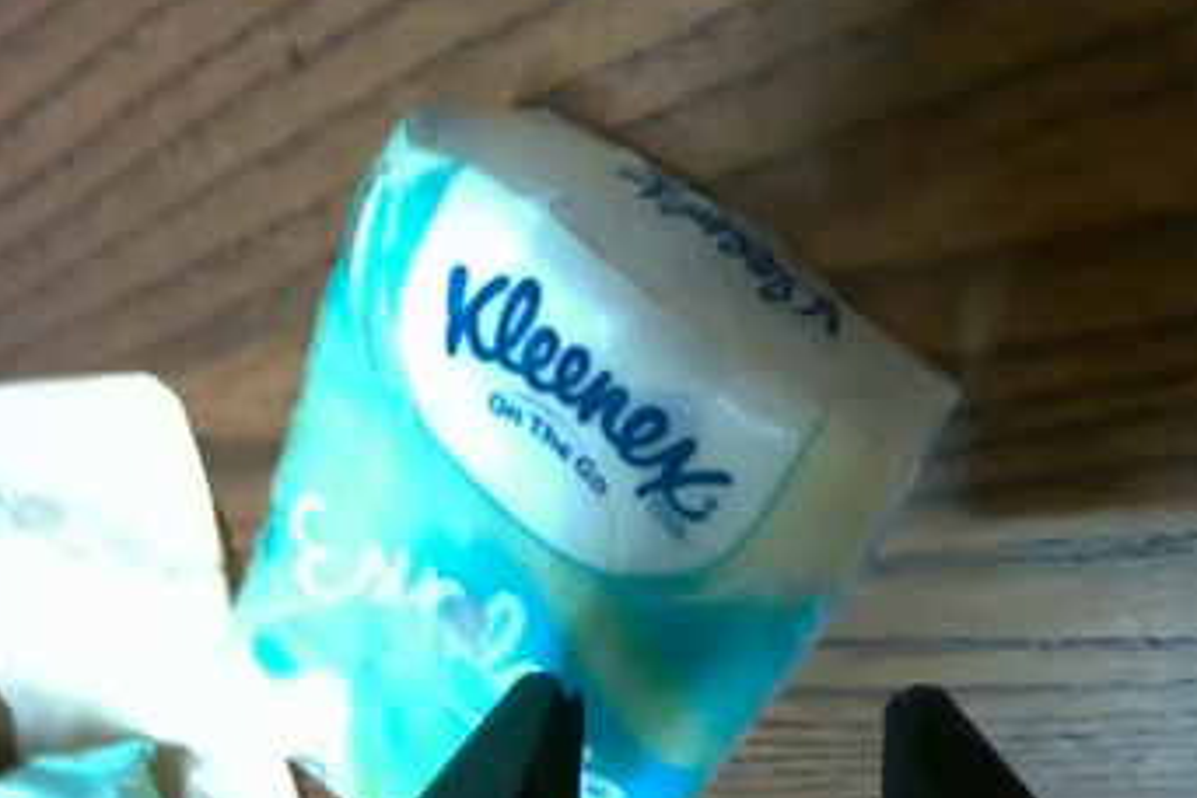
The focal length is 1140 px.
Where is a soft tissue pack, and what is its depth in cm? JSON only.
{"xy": [614, 428], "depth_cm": 9.3}
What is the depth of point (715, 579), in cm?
9.5
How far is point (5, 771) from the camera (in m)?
0.170
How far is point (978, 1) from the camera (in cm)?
9.6
